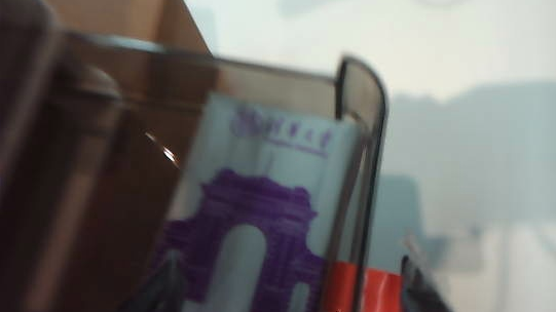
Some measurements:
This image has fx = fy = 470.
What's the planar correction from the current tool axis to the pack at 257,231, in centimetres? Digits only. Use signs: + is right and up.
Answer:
-1.4, -2.1
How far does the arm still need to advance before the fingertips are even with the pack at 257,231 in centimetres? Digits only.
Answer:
3.2
